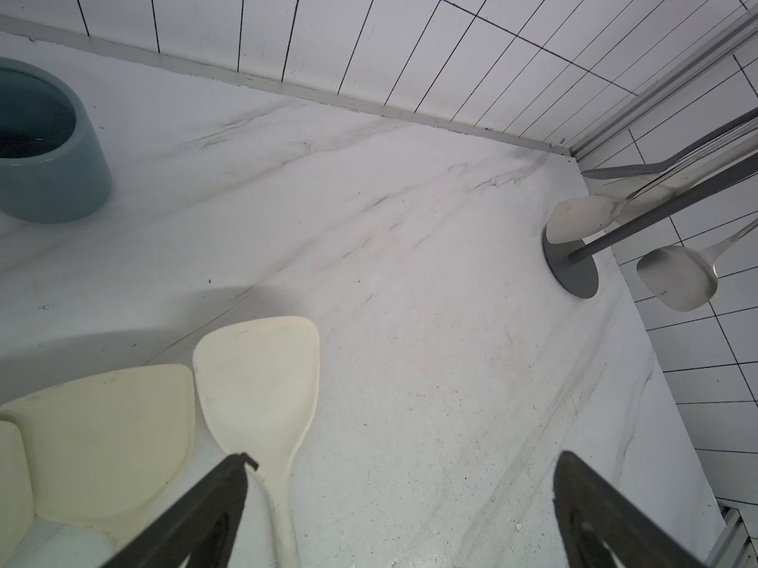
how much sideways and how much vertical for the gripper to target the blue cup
left by 21.3cm / up by 6.2cm
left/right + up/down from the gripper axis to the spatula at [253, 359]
left by 10.4cm / down by 7.2cm
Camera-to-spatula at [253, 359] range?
about 24.8cm
